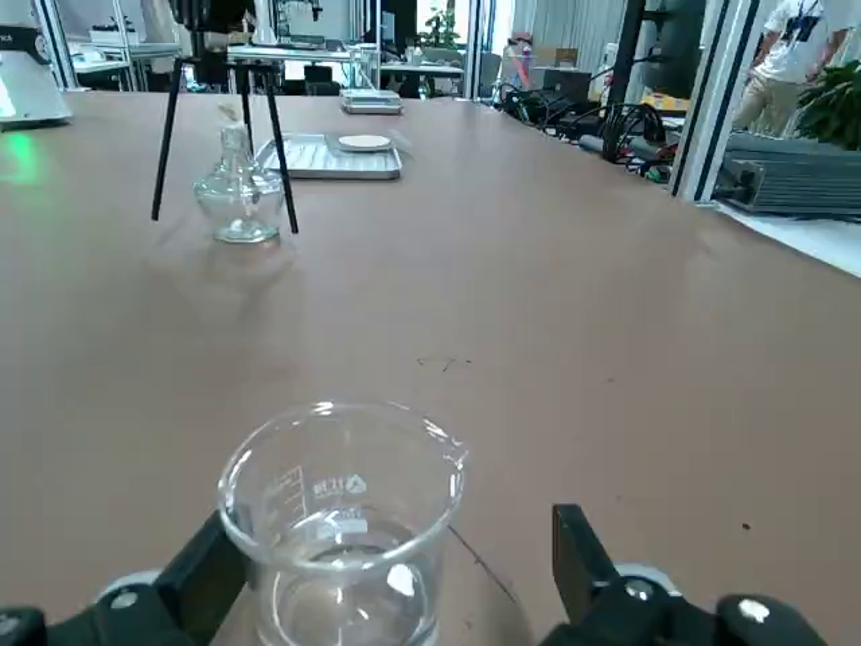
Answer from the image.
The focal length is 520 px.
Distance the end effector must still advance to come level with the alcohol lamp at (241, 201), in metres? Round it. Leave out the unit.
=> 0.30
Should the end effector go left or right so it's aligned with the alcohol lamp at (241, 201)?
=> left
